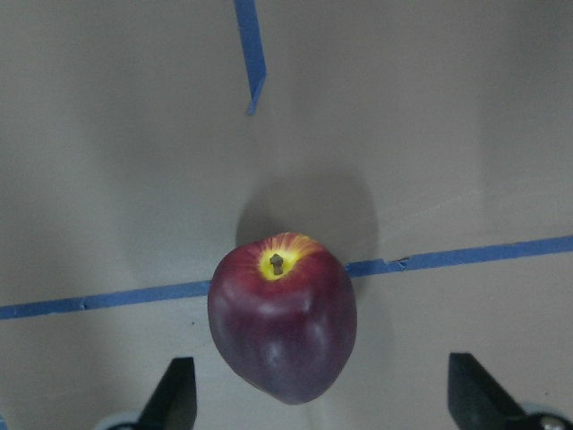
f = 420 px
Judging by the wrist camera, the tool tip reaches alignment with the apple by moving up.
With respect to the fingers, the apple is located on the left.
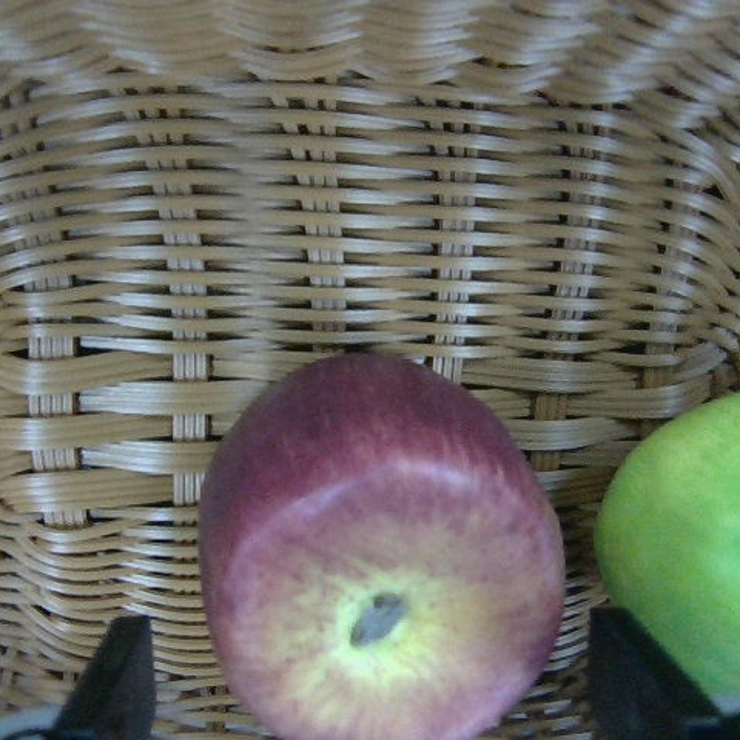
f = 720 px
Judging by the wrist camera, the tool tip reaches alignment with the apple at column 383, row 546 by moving up.
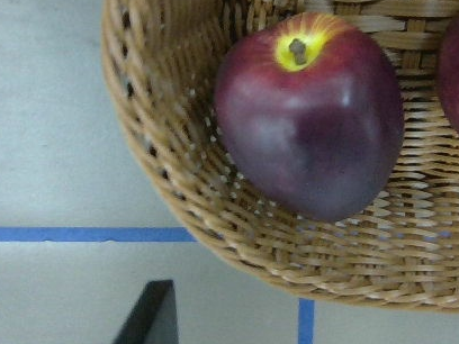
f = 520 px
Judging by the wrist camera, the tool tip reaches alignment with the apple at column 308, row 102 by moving up.
